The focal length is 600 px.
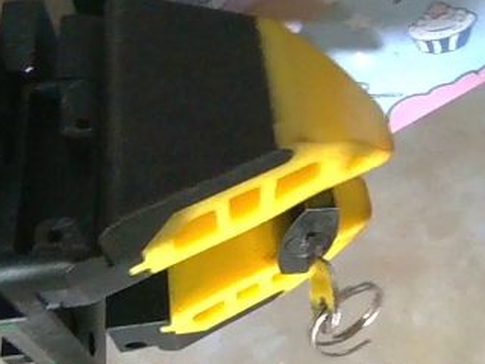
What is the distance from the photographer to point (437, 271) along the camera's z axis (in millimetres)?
187

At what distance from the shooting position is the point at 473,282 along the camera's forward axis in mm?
179

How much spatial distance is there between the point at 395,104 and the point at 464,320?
0.07 meters

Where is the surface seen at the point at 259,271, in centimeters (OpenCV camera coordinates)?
(0.4, 2.3, 15.1)

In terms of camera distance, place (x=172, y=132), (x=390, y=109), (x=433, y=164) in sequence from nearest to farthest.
(x=172, y=132) → (x=390, y=109) → (x=433, y=164)

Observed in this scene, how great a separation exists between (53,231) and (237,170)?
3.5 centimetres

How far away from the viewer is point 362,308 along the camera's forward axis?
0.20 m

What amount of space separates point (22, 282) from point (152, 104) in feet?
0.13

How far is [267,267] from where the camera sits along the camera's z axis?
151mm

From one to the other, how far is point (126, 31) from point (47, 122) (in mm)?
25

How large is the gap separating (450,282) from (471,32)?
0.08 m

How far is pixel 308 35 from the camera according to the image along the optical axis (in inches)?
5.99

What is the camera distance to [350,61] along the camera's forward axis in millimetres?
158

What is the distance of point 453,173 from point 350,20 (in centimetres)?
7.5

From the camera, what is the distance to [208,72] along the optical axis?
0.394 feet

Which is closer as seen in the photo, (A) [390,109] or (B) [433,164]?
(A) [390,109]

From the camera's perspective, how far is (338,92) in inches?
5.06

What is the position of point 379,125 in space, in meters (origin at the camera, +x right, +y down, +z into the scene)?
(0.031, -0.013, 0.134)

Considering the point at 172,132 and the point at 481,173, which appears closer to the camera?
the point at 172,132

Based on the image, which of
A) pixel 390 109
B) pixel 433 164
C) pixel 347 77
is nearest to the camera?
pixel 347 77

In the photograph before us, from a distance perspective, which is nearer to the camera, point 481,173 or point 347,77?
point 347,77

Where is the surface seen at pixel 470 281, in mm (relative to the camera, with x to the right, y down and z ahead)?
(69, 30, 179)

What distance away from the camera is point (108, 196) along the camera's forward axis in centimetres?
10.7
